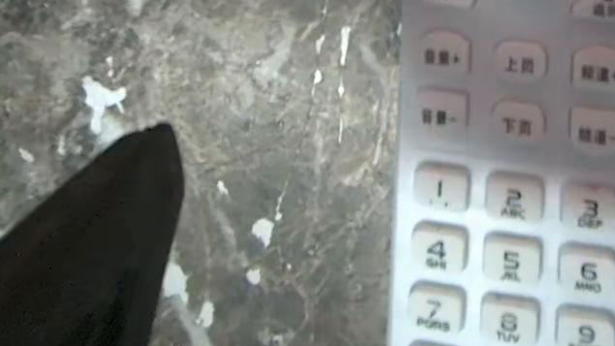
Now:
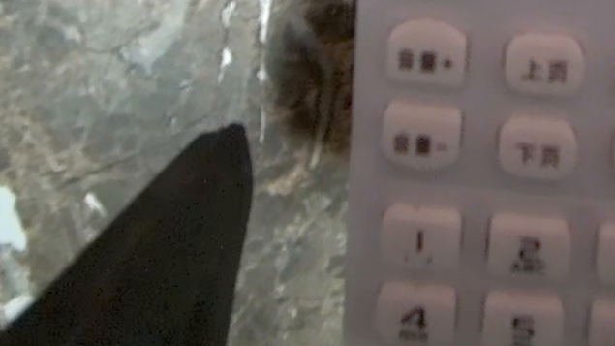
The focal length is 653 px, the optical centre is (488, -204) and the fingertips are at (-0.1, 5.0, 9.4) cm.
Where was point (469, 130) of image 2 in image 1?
[471, 107]
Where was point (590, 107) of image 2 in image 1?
[550, 91]
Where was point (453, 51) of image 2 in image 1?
[460, 51]
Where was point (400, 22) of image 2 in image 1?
[426, 31]
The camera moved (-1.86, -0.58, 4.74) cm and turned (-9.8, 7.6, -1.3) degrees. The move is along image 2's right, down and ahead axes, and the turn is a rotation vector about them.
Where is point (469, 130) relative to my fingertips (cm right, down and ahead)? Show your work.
Match in image 1: (471, 107)
Lens distortion: small
With the camera's turn undone = (471, 107) rotated by (9.8, -7.6, 1.3) degrees = (382, -19)
Parallax in y = -19 - 130 = -149 px
Pixels from centre = -19 - (-204) = 185 px
Depth = (focal length × move down - pixels from centre × move ahead) / parallax = (653 × (-0.58) - 185 × 4.74) / (-149) = (-378.74 - 876.9) / (-149) = -1255.64 / (-149) = 8.4 cm
Right of the camera ≈ -0.3 cm
Down from the camera ≈ 4.0 cm
From the fingertips = (right, down, depth) - fingertips = (-0.3, 4.0, 8.4) - (-0.1, 5.0, 9.4) = (-0.2, -1.0, -1.0) cm
If I closed now, would that point be between the fingertips? maybe
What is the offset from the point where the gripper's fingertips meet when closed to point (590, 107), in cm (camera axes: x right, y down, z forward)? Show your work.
Match in image 1: (550, 91)
Lens distortion: small
With the camera's turn undone = (550, 91) rotated by (9.8, -7.6, 1.3) degrees = (457, -35)
Parallax in y = -35 - 107 = -142 px
Pixels from centre = -35 - (-204) = 169 px
Depth = (focal length × move down - pixels from centre × move ahead) / parallax = (653 × (-0.58) - 169 × 4.74) / (-142) = (-378.74 - 801.06) / (-142) = -1179.8 / (-142) = 8.3 cm
Right of the camera ≈ 1.3 cm
Down from the camera ≈ 3.7 cm
From the fingertips = (right, down, depth) - fingertips = (1.3, 3.7, 8.3) - (-0.1, 5.0, 9.4) = (1.4, -1.3, -1.1) cm
If I closed now, would that point be between the fingertips? maybe
